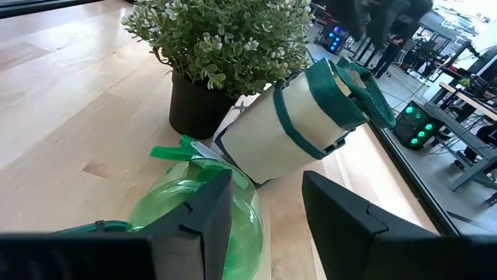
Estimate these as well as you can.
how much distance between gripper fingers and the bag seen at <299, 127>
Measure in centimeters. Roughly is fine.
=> 10 centimeters
